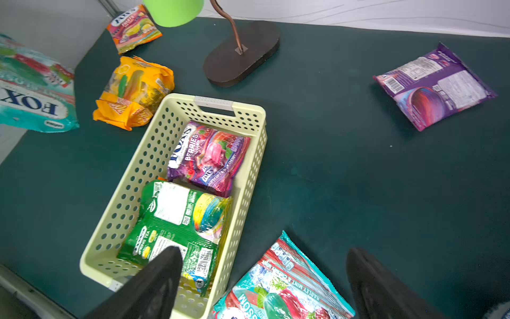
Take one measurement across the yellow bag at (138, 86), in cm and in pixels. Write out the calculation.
Real size ≈ 16.6 cm
Opposite edges: (117, 126), (152, 63)
Size in pixels = √((152 - 117)² + (126 - 63)²) = 72 px
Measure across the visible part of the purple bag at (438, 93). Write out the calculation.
Real size ≈ 13.5 cm
Opposite edges: (420, 57), (450, 115)
Size in pixels = √((450 - 420)² + (115 - 57)²) = 65 px
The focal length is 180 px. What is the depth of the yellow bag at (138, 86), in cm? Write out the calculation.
Distance from the camera = focal length · real size / size in pixels = 180 · 16.6 / 72 = 41.5 cm
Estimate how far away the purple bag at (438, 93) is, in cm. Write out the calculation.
Distance from the camera = focal length · real size / size in pixels = 180 · 13.5 / 65 = 37.4 cm
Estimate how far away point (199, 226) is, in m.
0.284
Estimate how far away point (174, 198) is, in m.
0.309
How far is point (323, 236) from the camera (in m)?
0.299
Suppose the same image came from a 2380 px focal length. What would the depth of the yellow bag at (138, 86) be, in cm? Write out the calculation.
Distance from the camera = focal length · real size / size in pixels = 2380 · 16.6 / 72 = 548.7 cm
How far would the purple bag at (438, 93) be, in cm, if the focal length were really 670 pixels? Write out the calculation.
Distance from the camera = focal length · real size / size in pixels = 670 · 13.5 / 65 = 139.2 cm
